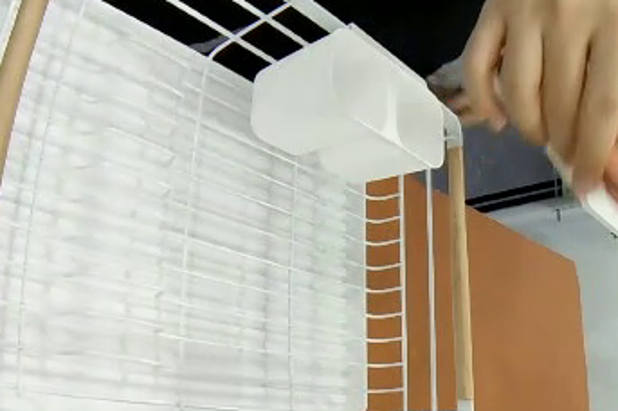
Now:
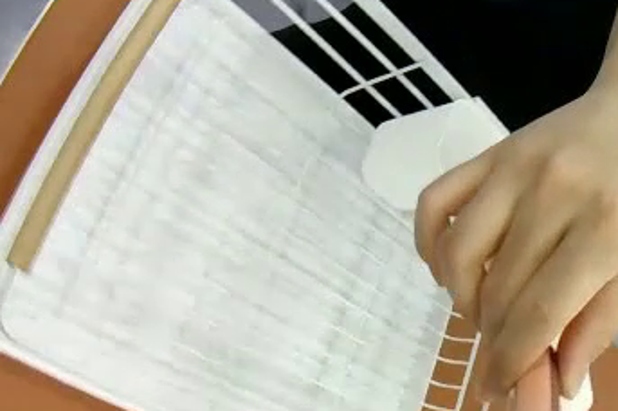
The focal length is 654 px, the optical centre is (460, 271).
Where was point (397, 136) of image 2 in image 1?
[278, 81]
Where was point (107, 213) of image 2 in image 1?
[15, 246]
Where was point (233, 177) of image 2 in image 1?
[126, 169]
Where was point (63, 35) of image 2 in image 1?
out of view
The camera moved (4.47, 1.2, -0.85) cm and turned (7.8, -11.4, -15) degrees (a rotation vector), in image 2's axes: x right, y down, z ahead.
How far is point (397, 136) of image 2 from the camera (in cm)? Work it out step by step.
Match in image 1: (278, 81)
Lens distortion: too large to triangulate
Depth ≈ 52.5 cm
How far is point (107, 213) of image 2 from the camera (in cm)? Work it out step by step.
Match in image 1: (15, 246)
Lens distortion: too large to triangulate
Depth ≈ 41.3 cm
